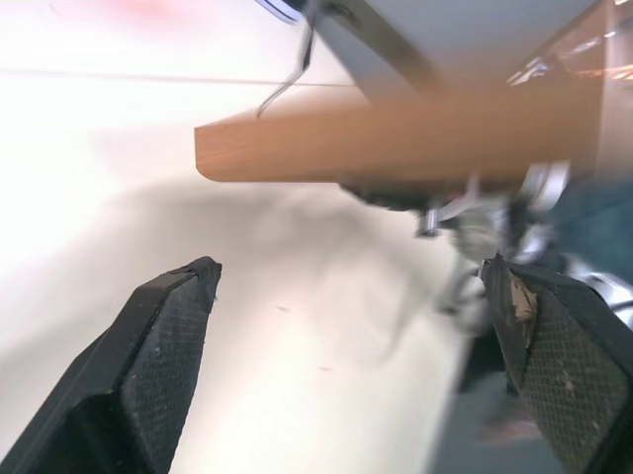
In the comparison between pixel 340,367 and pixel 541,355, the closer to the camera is pixel 541,355.
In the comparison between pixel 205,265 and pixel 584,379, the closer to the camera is pixel 584,379.
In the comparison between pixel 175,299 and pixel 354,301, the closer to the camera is pixel 175,299.
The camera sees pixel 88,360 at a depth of 0.061 meters.
